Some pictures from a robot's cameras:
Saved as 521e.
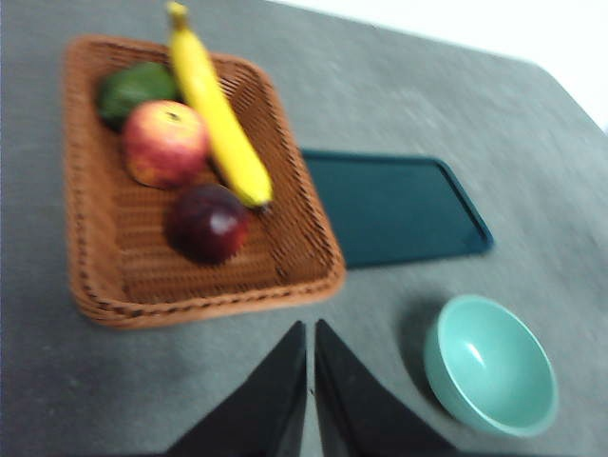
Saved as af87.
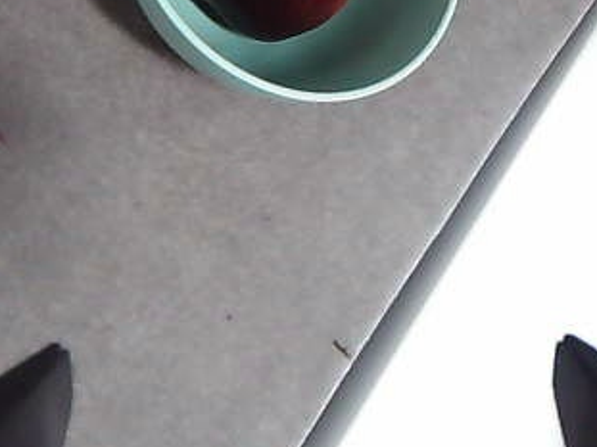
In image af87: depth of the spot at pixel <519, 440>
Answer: Its depth is about 355 mm.
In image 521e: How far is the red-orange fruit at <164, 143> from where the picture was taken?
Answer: The camera is 344 mm from the red-orange fruit at <164, 143>.
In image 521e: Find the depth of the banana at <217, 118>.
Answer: Close to 404 mm.
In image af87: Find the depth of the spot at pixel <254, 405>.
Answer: Roughly 313 mm.
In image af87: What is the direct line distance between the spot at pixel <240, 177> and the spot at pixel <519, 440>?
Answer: approx 155 mm
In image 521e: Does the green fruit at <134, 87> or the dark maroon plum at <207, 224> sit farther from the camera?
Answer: The farther one is the green fruit.
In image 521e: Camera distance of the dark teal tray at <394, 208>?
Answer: The camera is 520 mm from the dark teal tray at <394, 208>.
